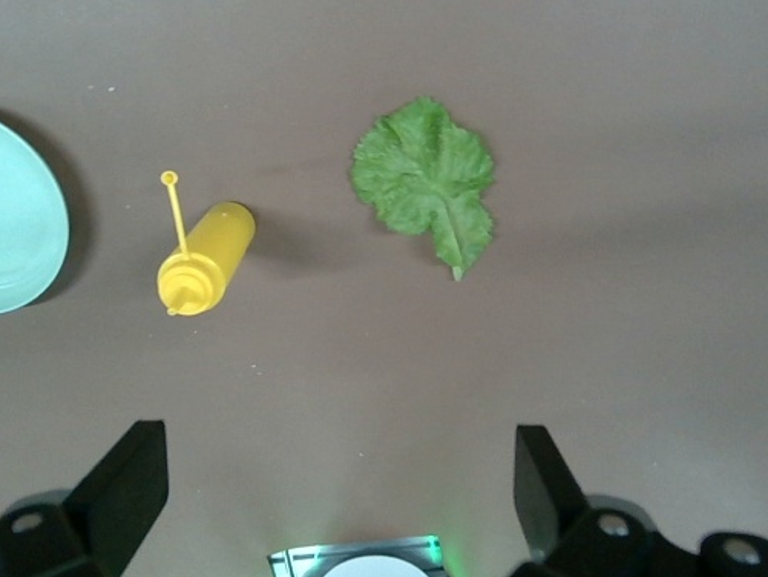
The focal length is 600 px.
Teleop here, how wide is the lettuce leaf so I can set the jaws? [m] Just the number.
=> 0.141
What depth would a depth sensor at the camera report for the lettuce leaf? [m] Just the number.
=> 0.527
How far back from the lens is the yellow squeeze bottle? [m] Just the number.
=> 0.411
